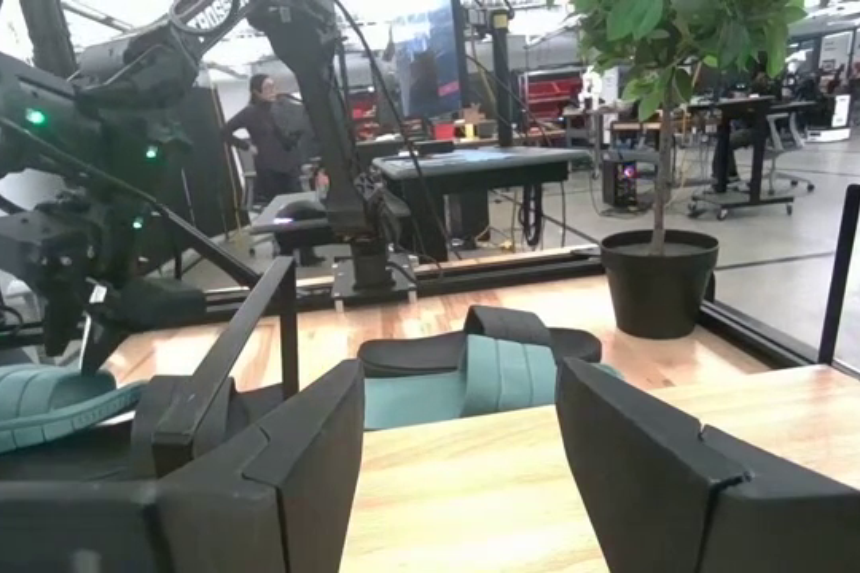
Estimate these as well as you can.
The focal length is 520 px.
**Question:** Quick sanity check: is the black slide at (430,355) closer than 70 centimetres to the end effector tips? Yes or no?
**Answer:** yes

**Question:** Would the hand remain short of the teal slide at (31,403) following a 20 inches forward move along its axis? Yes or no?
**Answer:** no

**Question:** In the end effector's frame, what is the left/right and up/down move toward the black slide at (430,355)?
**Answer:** right: 0.7 centimetres and down: 18.3 centimetres

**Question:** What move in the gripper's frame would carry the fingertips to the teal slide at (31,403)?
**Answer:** left: 30.9 centimetres, down: 16.8 centimetres and forward: 24.7 centimetres

